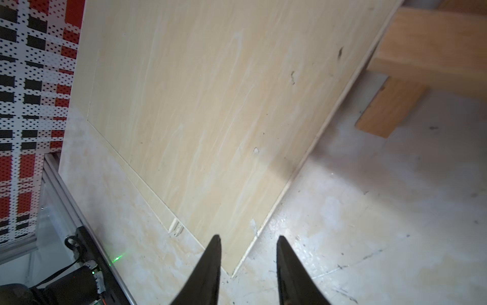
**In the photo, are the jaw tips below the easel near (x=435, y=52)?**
yes

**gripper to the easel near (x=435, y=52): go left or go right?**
right

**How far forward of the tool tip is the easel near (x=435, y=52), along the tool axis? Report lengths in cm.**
2.3 centimeters

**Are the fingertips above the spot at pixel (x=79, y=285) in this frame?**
yes

